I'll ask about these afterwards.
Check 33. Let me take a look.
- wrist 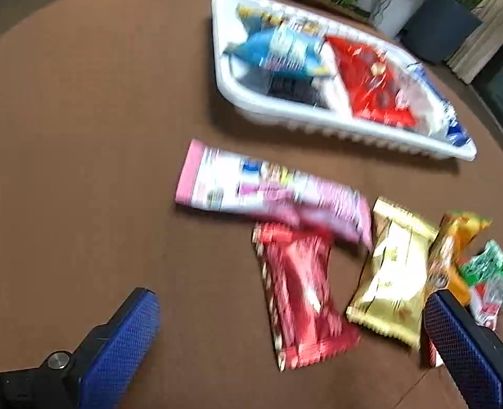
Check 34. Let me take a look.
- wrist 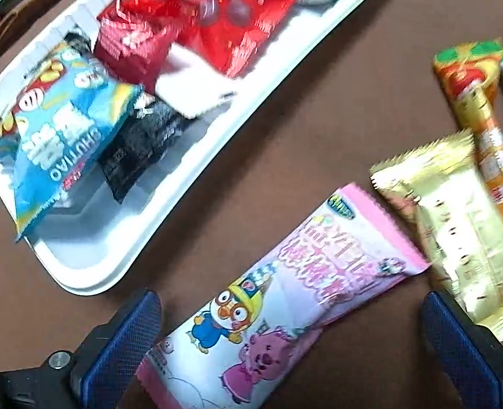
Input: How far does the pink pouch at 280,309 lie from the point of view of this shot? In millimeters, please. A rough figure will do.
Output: around 116 millimetres
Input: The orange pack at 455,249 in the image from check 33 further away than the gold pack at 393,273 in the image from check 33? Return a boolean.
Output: true
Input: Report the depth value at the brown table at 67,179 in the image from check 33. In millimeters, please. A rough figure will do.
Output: around 166 millimetres
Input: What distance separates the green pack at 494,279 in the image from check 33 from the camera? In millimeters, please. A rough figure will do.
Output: around 204 millimetres
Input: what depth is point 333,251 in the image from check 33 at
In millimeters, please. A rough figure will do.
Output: around 194 millimetres
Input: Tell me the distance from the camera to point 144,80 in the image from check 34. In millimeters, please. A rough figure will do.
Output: around 144 millimetres
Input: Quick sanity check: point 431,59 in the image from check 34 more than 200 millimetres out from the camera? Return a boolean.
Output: false
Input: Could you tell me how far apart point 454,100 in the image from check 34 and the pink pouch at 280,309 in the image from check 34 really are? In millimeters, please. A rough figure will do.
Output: around 136 millimetres
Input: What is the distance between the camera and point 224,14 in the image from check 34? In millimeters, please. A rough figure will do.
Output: around 154 millimetres
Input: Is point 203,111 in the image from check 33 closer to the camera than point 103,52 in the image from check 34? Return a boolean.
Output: false
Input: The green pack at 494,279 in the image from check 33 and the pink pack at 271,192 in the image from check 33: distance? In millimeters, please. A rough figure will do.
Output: around 203 millimetres
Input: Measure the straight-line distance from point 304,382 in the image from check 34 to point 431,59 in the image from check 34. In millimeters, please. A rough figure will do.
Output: around 180 millimetres
